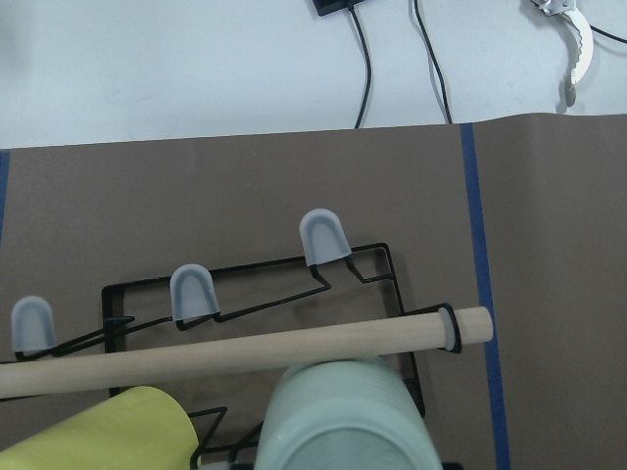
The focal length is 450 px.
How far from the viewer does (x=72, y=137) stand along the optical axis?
0.51 meters

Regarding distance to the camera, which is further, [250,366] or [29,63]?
[29,63]

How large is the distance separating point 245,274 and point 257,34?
1.023 feet

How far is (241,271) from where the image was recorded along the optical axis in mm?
372

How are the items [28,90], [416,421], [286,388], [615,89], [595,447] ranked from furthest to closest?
[28,90] > [615,89] > [595,447] > [286,388] > [416,421]

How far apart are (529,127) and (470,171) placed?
63 millimetres

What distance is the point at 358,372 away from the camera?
18.6cm

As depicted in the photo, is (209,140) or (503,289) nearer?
(503,289)

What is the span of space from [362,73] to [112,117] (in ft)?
0.94

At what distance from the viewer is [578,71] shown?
1.620ft

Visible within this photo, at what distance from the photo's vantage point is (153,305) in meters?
0.37

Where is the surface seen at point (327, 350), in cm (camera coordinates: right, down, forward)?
(0.6, 4.8, 19.5)

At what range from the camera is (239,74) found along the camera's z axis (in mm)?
520

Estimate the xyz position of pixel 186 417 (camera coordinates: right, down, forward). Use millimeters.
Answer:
(-74, 105, 264)

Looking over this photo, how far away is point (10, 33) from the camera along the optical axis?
55.1 centimetres

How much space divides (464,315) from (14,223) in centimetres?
38.0

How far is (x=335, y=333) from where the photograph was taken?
7.79 inches

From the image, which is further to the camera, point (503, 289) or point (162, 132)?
point (162, 132)

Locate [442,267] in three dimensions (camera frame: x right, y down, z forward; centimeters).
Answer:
(10.3, 2.5, 36.3)

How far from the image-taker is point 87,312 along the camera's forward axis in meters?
0.37

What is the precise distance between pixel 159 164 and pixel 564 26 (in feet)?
1.52

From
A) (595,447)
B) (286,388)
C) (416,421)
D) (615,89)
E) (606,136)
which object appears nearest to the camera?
(416,421)

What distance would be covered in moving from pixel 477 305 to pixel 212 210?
22.9 cm
